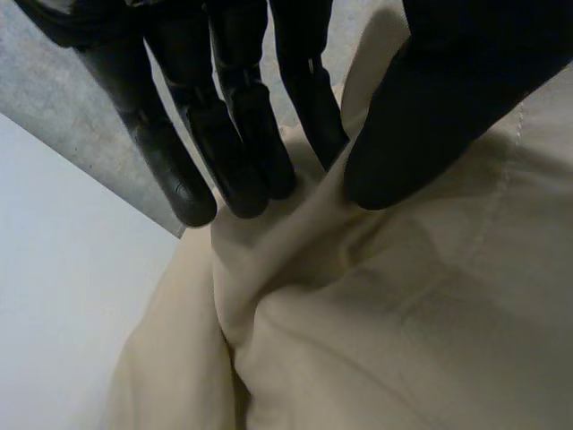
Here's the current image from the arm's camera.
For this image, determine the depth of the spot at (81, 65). Roughly 41.5 cm.
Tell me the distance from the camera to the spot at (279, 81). 44.5 cm.
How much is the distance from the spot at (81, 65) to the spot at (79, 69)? About 0.5 cm.
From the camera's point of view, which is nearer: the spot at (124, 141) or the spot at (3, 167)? Closer: the spot at (3, 167)
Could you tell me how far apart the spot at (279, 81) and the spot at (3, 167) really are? Straight line: 32.0 cm.
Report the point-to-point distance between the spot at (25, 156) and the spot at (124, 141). It comes to 10.4 cm.
